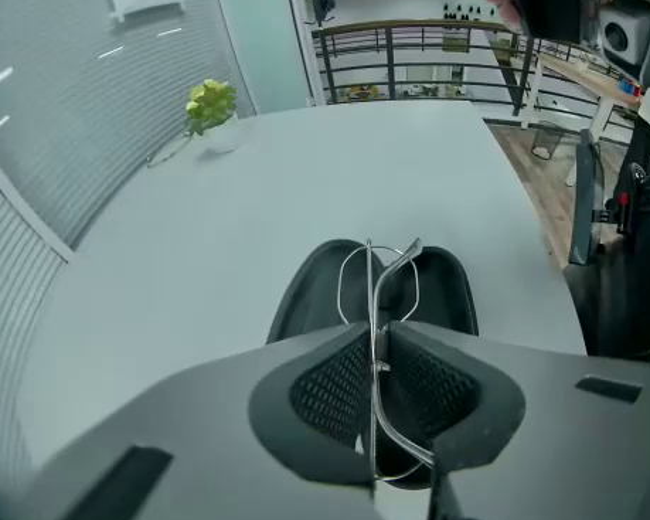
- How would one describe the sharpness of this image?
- The image is somewhat soft, with little fine detail visible.
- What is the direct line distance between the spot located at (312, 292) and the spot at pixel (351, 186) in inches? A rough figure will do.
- 7 in
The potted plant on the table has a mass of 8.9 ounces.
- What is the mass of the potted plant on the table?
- The potted plant has a mass of 8.9 ounces.
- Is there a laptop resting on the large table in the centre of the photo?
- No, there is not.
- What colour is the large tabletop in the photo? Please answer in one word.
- White
